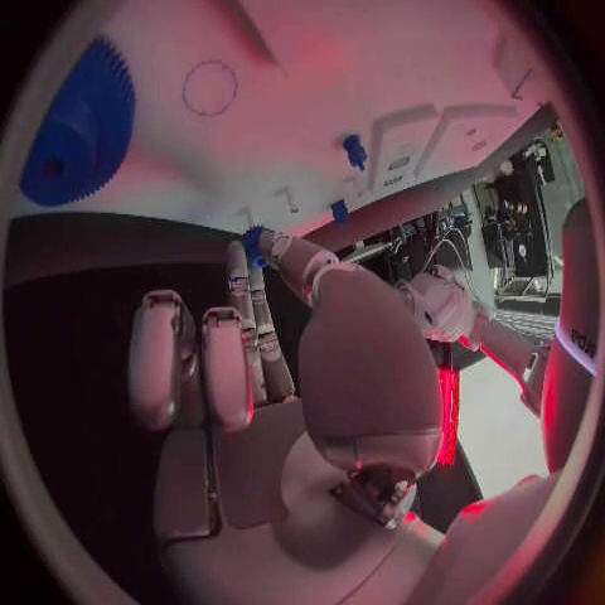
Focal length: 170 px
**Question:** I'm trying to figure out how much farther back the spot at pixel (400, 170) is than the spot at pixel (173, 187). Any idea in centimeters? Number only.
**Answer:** 7.0

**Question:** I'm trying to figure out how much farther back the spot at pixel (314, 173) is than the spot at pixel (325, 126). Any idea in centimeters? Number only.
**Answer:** 4.8

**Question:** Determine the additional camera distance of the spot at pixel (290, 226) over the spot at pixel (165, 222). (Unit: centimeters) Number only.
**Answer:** 11.8

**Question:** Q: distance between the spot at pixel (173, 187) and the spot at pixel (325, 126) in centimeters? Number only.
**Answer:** 10.5

